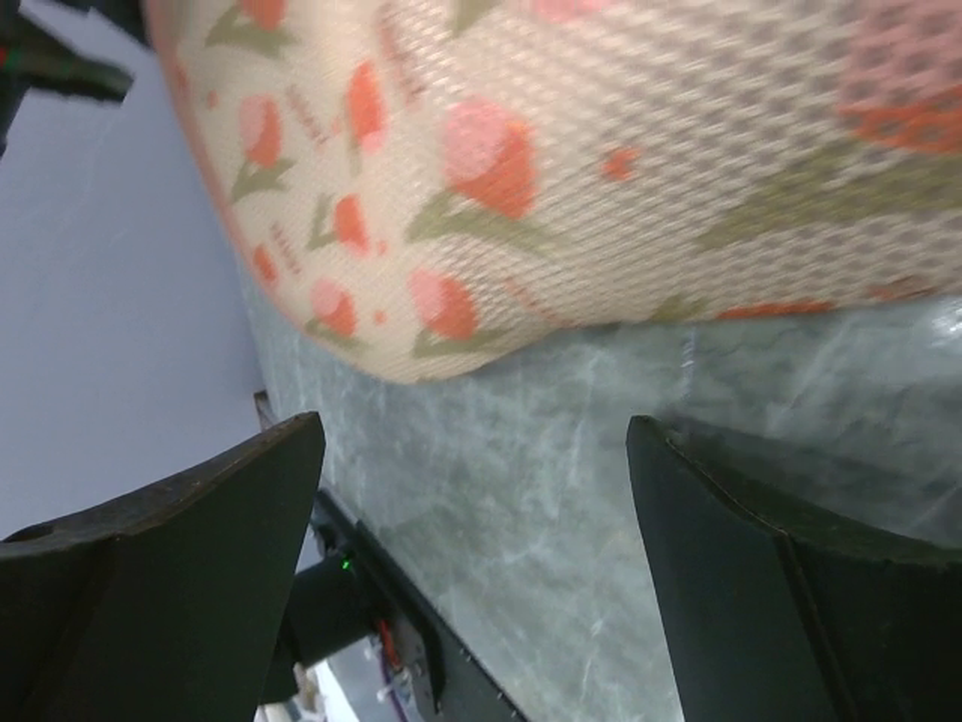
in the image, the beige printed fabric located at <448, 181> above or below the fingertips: Above.
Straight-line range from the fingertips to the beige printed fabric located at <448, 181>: 0.063 meters.
